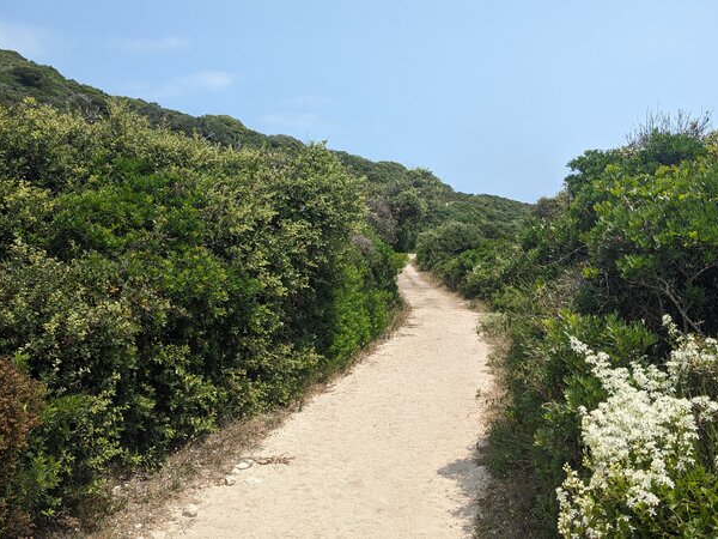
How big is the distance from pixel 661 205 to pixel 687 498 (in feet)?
11.4

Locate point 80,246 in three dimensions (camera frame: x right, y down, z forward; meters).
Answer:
(-3.40, -0.29, 7.09)

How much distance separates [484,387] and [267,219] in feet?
17.1

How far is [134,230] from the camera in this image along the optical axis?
775cm

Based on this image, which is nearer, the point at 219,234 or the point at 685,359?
the point at 685,359

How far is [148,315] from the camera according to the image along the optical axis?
646 centimetres

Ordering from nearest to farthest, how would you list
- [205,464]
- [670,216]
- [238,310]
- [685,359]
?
[685,359]
[670,216]
[205,464]
[238,310]

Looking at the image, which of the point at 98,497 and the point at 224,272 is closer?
the point at 98,497

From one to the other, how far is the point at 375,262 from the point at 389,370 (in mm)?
5305

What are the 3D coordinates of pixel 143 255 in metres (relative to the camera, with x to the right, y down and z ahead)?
(-2.74, -0.18, 7.30)

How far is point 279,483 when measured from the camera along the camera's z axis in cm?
668

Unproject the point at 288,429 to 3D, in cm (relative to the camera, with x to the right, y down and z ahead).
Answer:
(-105, 242, 853)

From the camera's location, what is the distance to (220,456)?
7148 millimetres

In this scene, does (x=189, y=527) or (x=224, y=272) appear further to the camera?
(x=224, y=272)

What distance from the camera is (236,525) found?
5677 mm

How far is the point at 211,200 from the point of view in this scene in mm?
9076

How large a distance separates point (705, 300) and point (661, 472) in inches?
111

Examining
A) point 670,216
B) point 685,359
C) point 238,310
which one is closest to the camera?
point 685,359

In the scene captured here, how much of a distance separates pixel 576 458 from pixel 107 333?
4582mm

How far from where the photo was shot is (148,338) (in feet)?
22.3

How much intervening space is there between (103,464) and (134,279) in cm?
204

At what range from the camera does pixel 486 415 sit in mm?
8966

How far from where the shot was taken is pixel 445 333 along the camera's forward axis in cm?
1688
